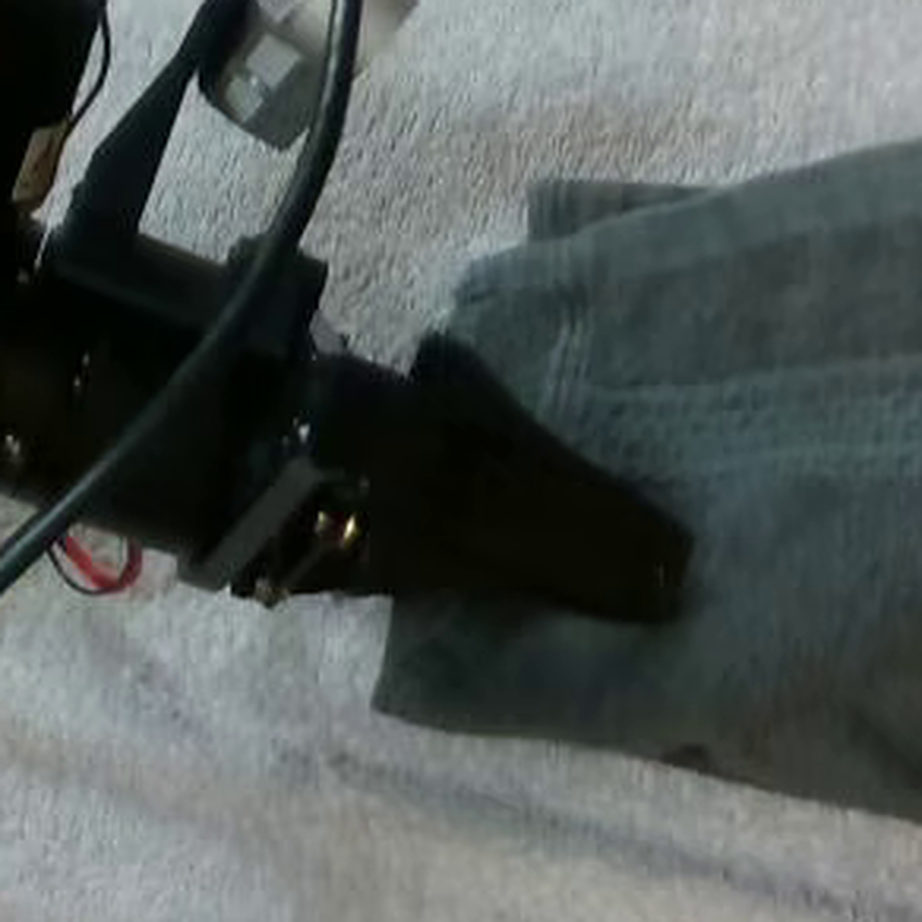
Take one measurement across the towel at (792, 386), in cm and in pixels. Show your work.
Real span ≈ 12.8 cm
Edges: (718, 773), (836, 158)
Span in pixels = √((836 - 718)² + (773 - 158)²) = 626 px
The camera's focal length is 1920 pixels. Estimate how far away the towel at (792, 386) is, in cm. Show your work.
Distance = focal length × real span / span in pixels = 1920 × 12.8 / 626 = 39.3 cm
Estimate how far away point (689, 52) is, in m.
0.473
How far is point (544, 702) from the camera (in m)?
0.408
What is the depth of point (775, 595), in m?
0.377
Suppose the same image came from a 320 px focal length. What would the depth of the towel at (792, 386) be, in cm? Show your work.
Distance = focal length × real span / span in pixels = 320 × 12.8 / 626 = 6.5 cm
